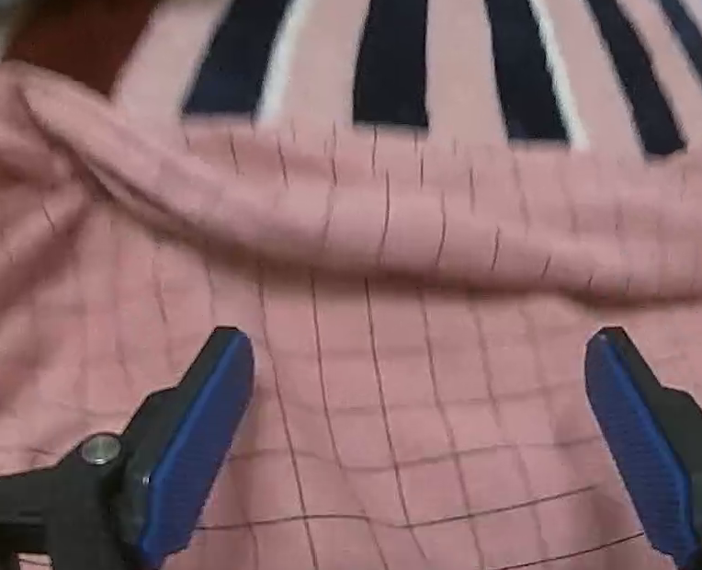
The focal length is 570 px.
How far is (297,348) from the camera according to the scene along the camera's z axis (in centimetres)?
16.3

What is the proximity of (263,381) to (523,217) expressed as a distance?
0.327ft

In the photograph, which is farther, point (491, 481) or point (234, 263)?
point (234, 263)

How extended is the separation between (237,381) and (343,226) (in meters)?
0.064

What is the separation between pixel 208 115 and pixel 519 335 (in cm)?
14.9

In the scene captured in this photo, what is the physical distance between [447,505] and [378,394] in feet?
0.122

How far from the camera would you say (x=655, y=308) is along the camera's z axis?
0.180 meters

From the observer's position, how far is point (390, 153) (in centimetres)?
19.6

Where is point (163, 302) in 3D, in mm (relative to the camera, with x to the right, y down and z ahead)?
(-57, 7, 164)

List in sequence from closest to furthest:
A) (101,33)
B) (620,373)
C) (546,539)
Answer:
(620,373) → (546,539) → (101,33)

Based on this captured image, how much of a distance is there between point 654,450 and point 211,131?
16.2 cm

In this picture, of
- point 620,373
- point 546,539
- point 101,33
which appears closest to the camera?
point 620,373

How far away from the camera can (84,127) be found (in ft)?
0.532

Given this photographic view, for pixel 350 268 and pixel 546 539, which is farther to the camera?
pixel 350 268

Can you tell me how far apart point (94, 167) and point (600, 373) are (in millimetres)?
155

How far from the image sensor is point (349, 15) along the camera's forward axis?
266 millimetres

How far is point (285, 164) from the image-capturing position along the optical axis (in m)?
0.184

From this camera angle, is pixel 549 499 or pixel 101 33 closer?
pixel 549 499

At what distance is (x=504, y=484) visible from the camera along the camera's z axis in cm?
14.6

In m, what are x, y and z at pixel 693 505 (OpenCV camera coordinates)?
(0.046, 0.033, 0.064)

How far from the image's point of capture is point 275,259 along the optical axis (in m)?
0.167

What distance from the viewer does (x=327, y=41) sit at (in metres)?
0.253

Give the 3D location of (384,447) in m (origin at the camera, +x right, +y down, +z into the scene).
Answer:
(0.008, 0.045, 0.152)
